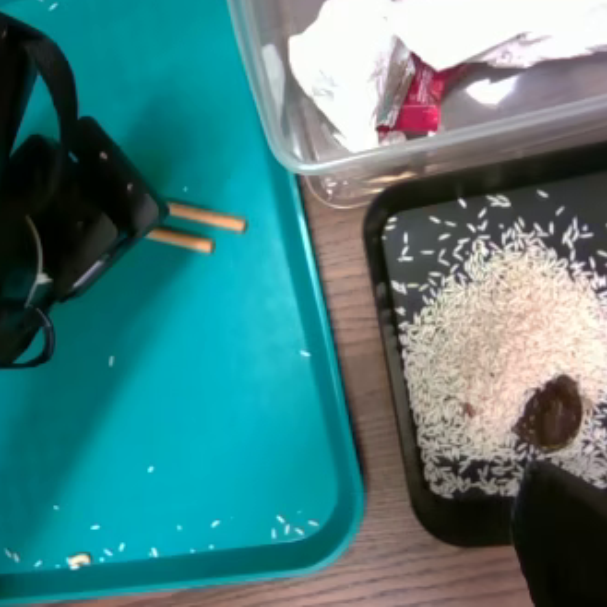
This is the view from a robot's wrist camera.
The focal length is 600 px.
the teal tray near 170,432 L/R: Left.
fingertip plane to the teal tray near 170,432: 22.9 cm.
